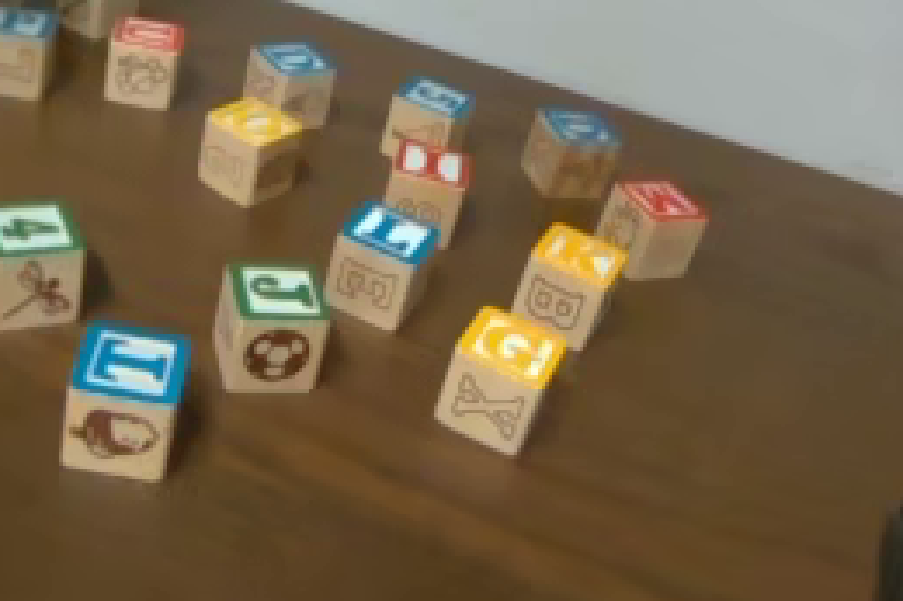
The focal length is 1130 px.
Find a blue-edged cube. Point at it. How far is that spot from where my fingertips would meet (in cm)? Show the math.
Where the fingertips would meet: pixel (295, 590), depth: about 9.5 cm
Blue-edged cube: pixel (126, 376), depth: about 31.5 cm
Forward = object depth - fingertip depth = 31.5 - 9.5 = 22.0 cm
Right of the fingertips: about -4.8 cm
Down from the fingertips: about 2.1 cm
Distance = sqrt(forward^2 + right^2 + down^2) = sqrt(22.0^2 + (-4.8)^2 + 2.1^2) = 22.6 cm
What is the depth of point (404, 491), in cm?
34.2
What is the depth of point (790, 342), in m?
0.455
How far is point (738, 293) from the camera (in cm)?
48.0
